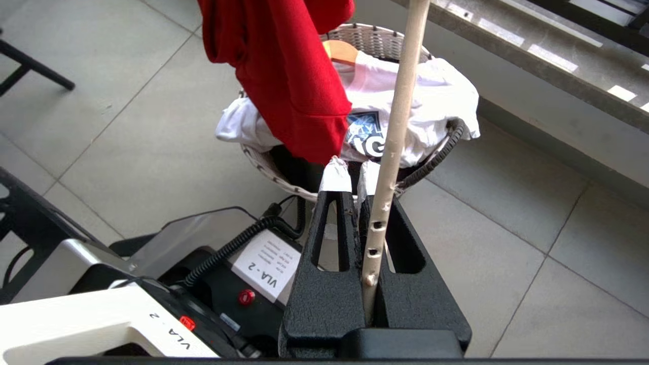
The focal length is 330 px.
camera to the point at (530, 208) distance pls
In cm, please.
83.0 cm.

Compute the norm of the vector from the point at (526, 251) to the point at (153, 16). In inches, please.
51.6 in.

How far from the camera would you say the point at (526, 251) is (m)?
0.805 m.

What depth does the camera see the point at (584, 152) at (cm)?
78.1 cm.

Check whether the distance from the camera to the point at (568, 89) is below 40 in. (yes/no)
Yes.

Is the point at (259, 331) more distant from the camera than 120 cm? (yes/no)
No.

